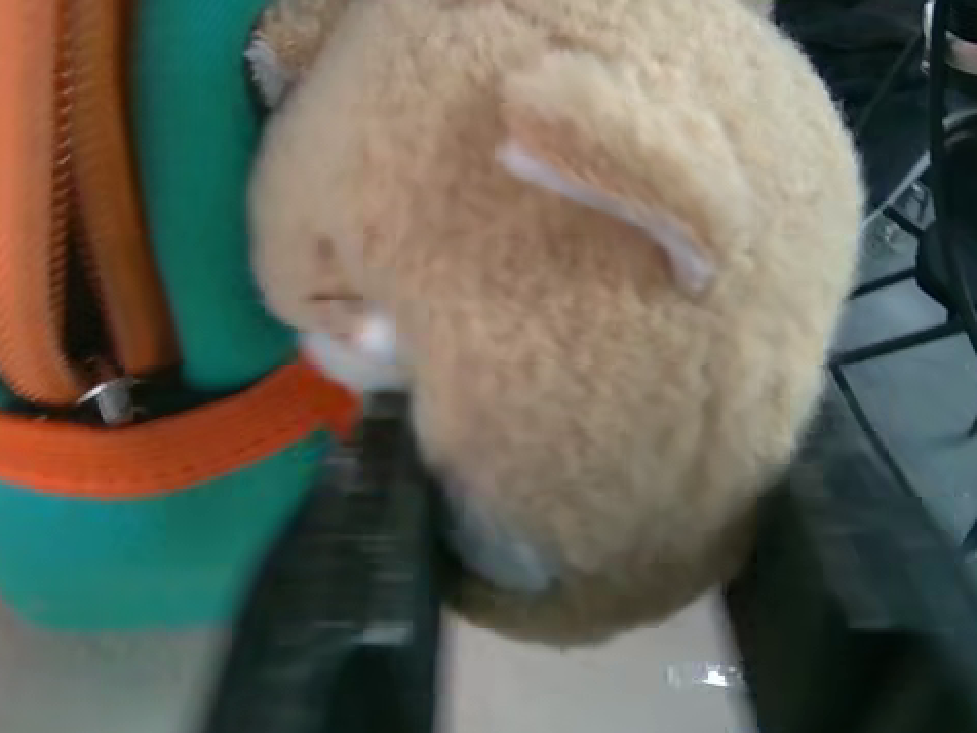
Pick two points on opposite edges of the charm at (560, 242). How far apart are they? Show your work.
True size ≈ 5.4 cm
Opposite edges: (252, 250), (859, 236)
Size in pixels = sqrt((859 - 252)^2 + (250 - 236)^2) = 607 px
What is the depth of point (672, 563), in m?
0.068
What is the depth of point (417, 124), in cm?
6.9
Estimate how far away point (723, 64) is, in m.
0.067
